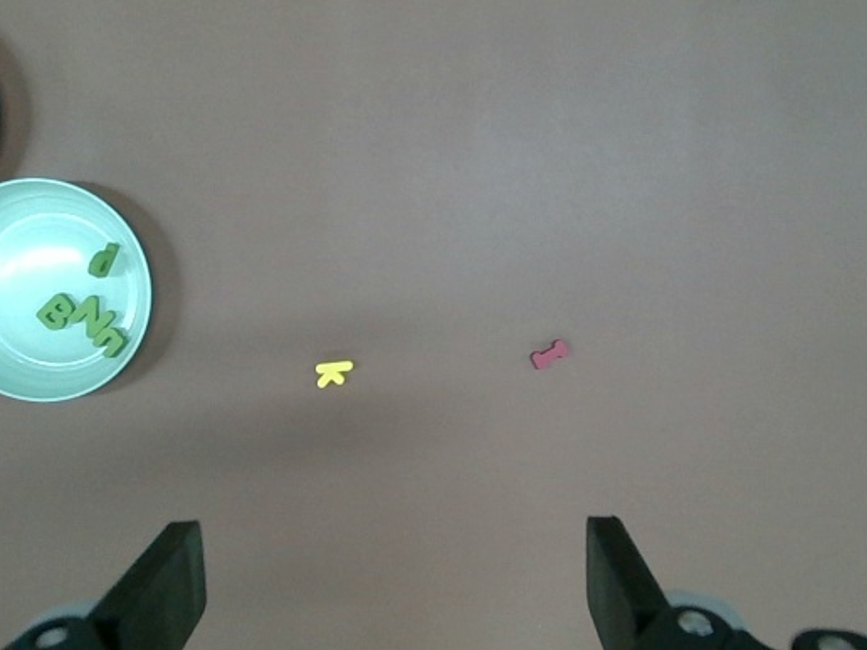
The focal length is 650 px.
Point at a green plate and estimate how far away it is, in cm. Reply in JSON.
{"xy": [19, 246], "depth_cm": 58.6}
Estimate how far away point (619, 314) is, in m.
0.603
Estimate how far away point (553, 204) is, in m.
0.595
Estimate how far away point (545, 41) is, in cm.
58.3
